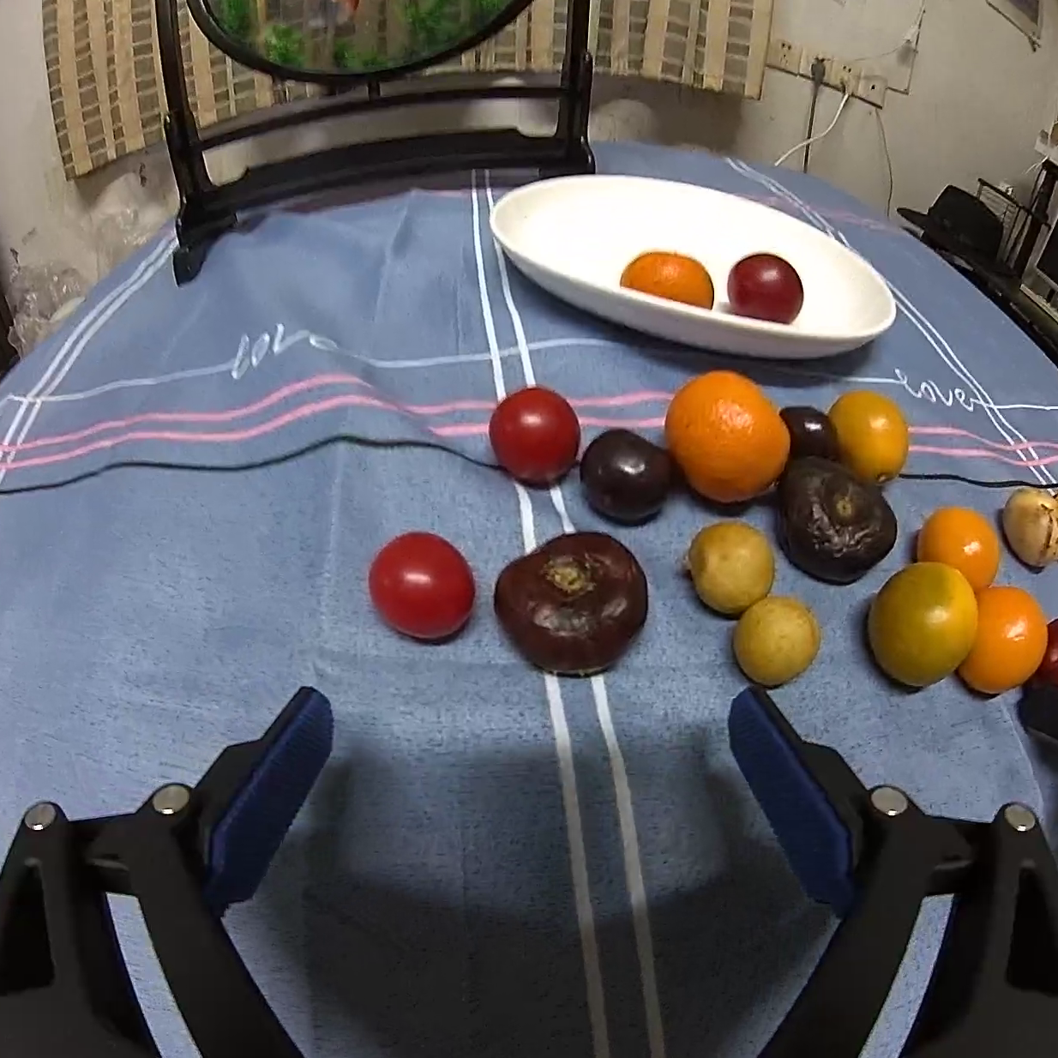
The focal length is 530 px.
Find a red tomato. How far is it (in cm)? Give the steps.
Position in the image: (423, 586)
Opposite edges: (422, 532), (422, 642)
Size in pixels = 642 - 532 = 110 px
Physical size ≈ 3.0 cm
Depth = focal length × physical size / size in pixels = 530 × 3.0 / 110 = 14.5 cm
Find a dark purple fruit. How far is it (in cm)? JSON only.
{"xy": [573, 601], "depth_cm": 13.6}
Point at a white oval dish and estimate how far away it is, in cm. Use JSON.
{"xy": [573, 249], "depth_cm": 29.6}
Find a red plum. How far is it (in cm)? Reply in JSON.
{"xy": [766, 288], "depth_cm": 22.1}
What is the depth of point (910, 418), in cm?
21.7
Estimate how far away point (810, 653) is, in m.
0.128
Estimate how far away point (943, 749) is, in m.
0.121
